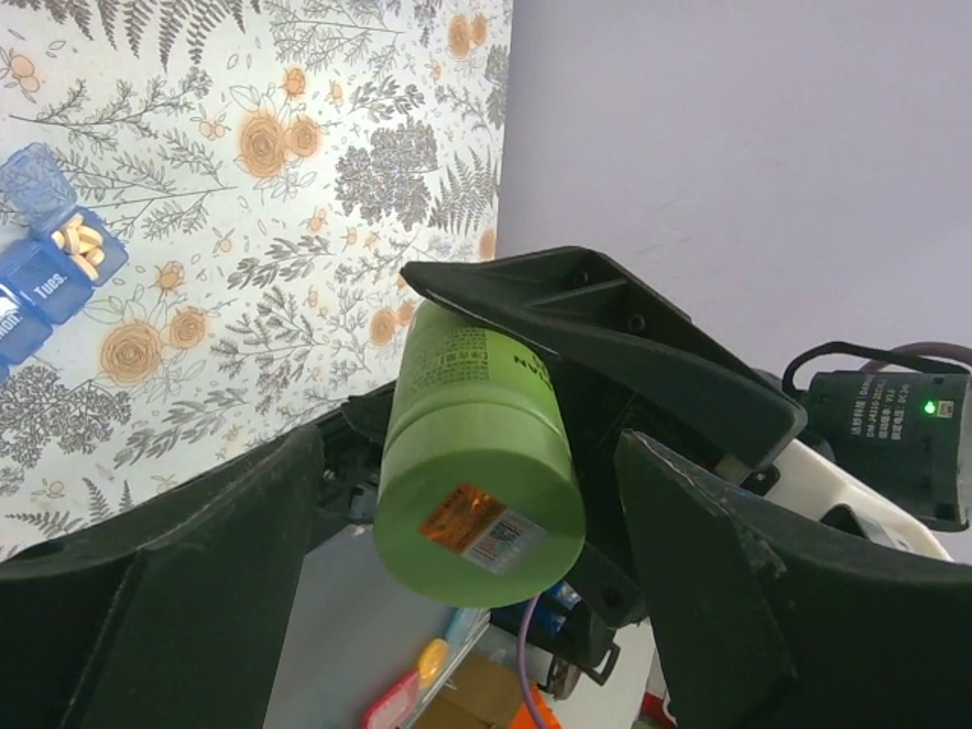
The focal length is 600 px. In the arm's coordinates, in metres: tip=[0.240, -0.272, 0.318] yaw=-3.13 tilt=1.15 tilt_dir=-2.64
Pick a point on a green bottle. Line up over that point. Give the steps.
Green bottle: pixel (480, 508)
Where the gripper would land: (468, 442)
Gap right in the picture: about -0.016 m (measured parallel to the ground, though from here the point appears right of the landing spot)
Gap up in the picture: about -0.005 m
Picture right, in the arm's axes = (cos(yaw), sin(yaw)) = (cos(-3.13), sin(-3.13)) = (-1.000, -0.012)
Picture up, in the arm's axes = (-sin(yaw), cos(yaw)) = (0.012, -1.000)
Move = gap right * picture right + gap up * picture up = -0.016 * (-1.000, -0.012) + (-0.005) * (0.012, -1.000) = (0.016, 0.005) m
New position = tip + move = (0.240, -0.272) + (0.016, 0.005) = (0.256, -0.267) m
Distance to move = sqrt(0.016^2 + 0.005^2) = 0.017 m
Lined up already (within 0.02 m)? 0.017 < 0.02, so yes
